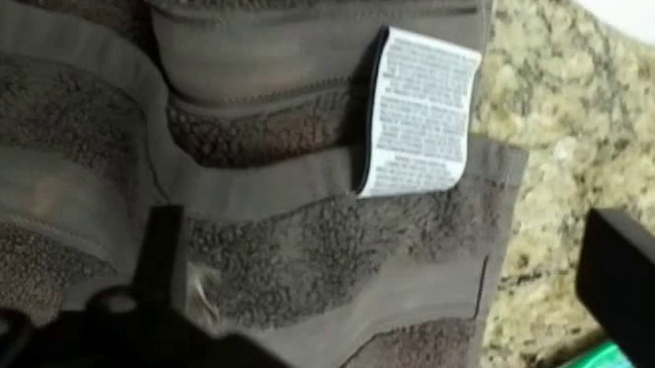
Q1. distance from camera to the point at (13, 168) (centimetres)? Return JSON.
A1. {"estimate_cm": 25.5}

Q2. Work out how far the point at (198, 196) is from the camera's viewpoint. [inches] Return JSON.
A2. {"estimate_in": 9.4}

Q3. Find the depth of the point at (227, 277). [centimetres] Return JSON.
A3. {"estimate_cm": 25.5}

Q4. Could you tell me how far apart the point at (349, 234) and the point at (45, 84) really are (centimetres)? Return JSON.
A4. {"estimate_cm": 12.5}

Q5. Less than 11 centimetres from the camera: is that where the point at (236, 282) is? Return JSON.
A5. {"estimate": false}

